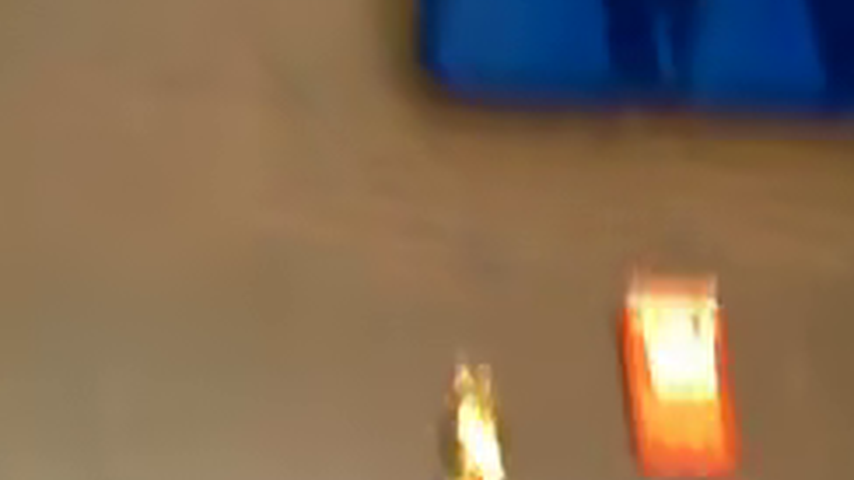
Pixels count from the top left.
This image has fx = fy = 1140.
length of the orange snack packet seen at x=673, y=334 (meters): 0.08
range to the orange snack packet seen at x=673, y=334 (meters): 0.44
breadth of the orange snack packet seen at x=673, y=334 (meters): 0.04
